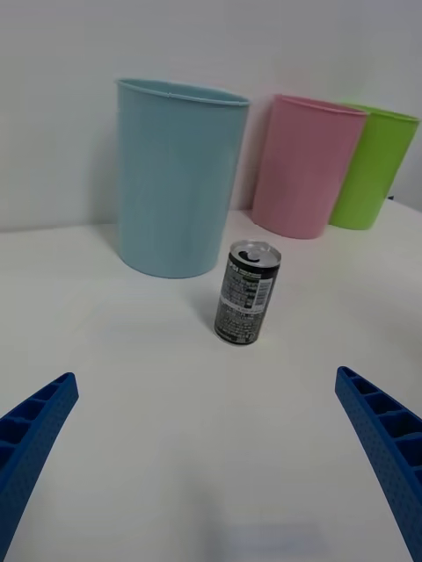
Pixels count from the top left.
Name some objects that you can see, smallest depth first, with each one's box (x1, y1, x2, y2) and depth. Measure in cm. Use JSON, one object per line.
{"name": "black beverage can", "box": [215, 240, 281, 345], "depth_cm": 32.6}
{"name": "light blue bin", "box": [117, 79, 249, 277], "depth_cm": 37.4}
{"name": "pink bin", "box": [252, 95, 367, 239], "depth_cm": 55.8}
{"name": "green bin", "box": [330, 104, 419, 230], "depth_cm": 62.7}

